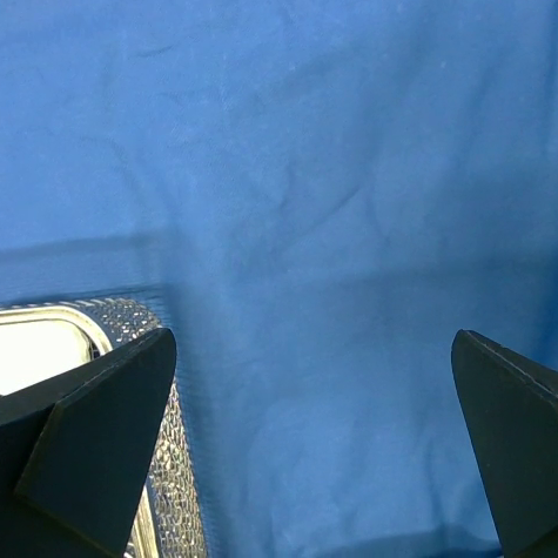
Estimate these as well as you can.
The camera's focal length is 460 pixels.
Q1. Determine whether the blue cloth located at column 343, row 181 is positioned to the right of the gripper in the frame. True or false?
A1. True

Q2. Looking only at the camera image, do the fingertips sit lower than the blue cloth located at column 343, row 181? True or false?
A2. True

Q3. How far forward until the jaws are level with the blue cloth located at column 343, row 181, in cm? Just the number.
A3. 10.9

